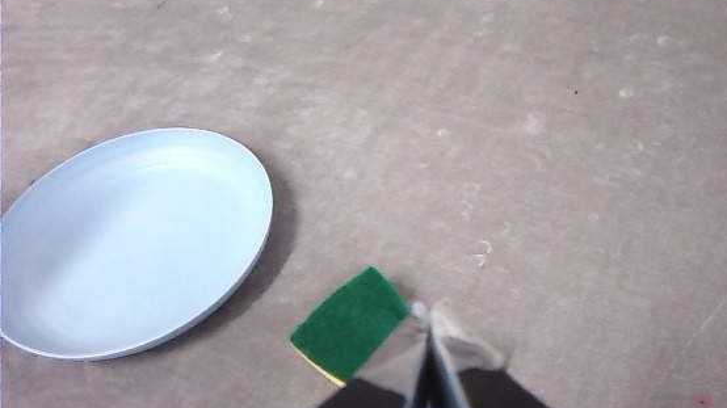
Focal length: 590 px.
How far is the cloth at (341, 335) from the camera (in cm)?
34.5
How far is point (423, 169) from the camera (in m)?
0.473
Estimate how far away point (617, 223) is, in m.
0.425
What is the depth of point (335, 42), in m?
0.591
